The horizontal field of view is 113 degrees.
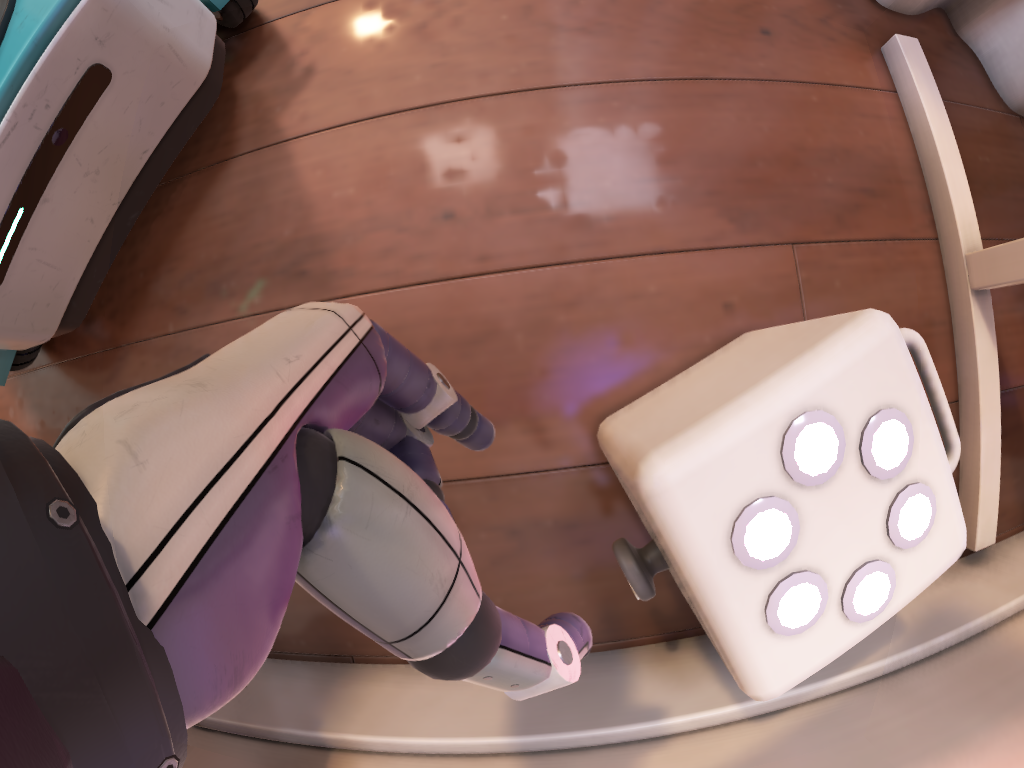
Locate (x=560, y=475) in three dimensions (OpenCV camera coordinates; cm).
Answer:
(3.4, 6.3, 35.6)

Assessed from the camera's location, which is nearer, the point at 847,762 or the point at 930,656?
the point at 847,762

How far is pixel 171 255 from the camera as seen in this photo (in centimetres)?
37.3

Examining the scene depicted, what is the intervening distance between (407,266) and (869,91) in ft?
1.40

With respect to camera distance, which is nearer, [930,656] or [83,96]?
[83,96]

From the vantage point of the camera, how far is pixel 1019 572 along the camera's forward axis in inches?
10.50

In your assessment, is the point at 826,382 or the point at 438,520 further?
the point at 826,382

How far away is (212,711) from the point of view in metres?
0.05

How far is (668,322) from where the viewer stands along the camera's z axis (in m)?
0.35

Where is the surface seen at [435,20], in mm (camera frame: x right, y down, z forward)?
(-63, -299, 353)

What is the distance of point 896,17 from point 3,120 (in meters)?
0.72

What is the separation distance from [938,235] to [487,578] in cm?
46.9

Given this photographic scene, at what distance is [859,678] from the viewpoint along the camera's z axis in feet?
0.81

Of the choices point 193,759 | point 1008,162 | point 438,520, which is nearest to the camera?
point 438,520

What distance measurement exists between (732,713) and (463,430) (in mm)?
248

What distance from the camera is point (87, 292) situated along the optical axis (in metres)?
0.32

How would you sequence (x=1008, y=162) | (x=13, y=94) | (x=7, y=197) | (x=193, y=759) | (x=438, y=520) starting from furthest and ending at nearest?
1. (x=1008, y=162)
2. (x=193, y=759)
3. (x=7, y=197)
4. (x=13, y=94)
5. (x=438, y=520)

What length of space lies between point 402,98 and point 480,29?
87 millimetres

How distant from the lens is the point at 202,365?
0.08 m

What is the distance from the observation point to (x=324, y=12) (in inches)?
14.14

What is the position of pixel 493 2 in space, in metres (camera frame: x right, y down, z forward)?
(-0.015, -0.315, 0.350)

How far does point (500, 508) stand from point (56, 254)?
1.224 feet

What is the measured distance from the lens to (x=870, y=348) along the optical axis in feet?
0.58
